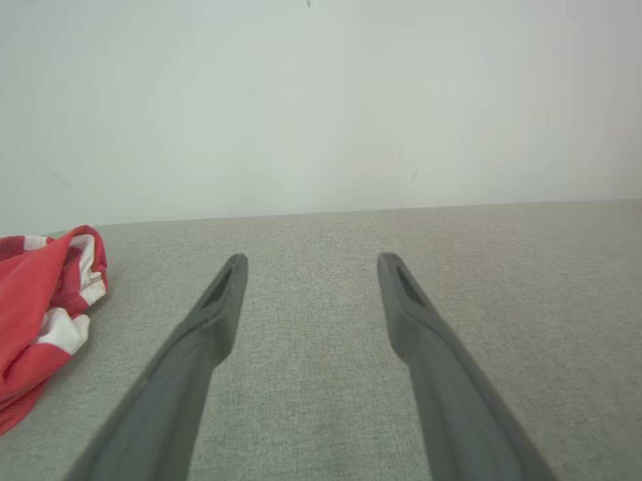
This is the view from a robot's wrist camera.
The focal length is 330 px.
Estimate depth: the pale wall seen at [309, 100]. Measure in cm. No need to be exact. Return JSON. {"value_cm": 49}
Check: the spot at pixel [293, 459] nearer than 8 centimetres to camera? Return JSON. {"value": false}
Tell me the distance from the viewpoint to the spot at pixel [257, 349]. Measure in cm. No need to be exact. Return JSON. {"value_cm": 20}
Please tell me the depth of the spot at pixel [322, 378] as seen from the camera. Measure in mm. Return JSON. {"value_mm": 187}
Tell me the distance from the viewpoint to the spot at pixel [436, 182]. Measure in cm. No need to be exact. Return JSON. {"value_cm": 58}
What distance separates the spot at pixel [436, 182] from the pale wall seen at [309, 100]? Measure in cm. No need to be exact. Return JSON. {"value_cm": 26}
